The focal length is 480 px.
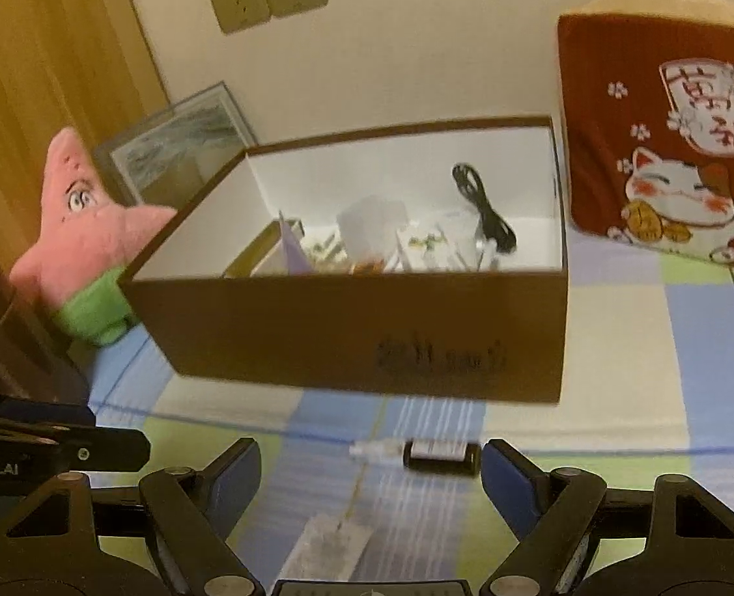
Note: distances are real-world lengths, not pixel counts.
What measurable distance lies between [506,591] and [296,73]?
2.301ft

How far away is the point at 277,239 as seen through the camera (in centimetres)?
46.3

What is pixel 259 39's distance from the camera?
24.31 inches

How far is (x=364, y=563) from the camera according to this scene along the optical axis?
26.4 centimetres

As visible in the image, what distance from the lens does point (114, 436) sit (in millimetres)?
181

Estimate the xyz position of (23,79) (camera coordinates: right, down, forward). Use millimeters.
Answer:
(-417, -276, 440)

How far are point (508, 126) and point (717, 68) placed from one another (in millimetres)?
209

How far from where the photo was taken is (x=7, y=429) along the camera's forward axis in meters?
0.130

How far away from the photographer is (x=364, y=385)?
14.27 inches

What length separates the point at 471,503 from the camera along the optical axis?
27.9 centimetres

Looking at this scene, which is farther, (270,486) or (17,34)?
(17,34)

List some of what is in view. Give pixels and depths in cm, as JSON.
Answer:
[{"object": "small dark bottle", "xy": [441, 457], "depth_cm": 28.8}, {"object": "brown box", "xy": [347, 336], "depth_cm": 32.6}]

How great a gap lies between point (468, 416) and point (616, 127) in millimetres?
279

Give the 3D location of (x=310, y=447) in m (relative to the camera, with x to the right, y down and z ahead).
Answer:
(-0.042, 0.109, 0.343)

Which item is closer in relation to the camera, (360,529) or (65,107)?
(360,529)

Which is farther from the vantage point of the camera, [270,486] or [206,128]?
[206,128]

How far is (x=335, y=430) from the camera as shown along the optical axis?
1.147 ft

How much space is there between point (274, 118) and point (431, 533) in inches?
24.59
